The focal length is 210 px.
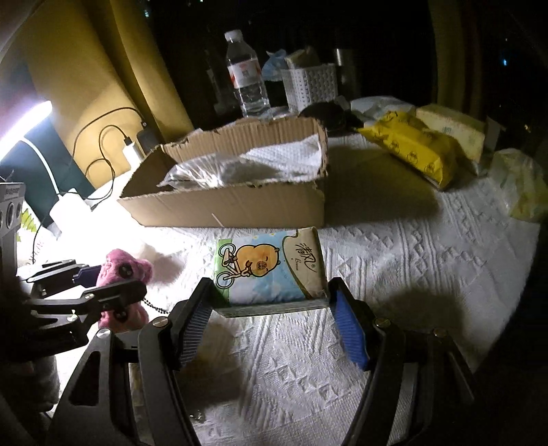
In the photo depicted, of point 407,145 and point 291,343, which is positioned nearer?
point 291,343

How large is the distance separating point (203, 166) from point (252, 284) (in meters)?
0.157

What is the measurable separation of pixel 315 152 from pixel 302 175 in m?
0.042

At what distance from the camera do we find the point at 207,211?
211mm

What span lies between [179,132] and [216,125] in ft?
0.344

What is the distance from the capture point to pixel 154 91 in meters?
0.318

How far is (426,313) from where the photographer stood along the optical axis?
12.6cm

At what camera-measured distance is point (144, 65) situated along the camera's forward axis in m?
0.262

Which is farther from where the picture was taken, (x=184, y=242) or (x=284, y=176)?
(x=184, y=242)

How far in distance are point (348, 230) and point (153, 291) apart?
0.705 feet

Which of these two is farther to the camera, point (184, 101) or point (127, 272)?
point (184, 101)

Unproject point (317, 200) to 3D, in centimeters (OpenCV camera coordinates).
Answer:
(3.9, -2.0, 17.5)

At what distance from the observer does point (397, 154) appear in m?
0.240

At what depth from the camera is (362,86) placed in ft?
1.345

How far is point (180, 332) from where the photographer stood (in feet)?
0.227

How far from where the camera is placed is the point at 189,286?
0.194 meters

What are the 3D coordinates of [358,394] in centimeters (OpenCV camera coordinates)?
(6.0, 11.9, 10.2)

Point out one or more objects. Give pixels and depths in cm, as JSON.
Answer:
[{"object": "tissue pack", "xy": [269, 271], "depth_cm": 11.0}]
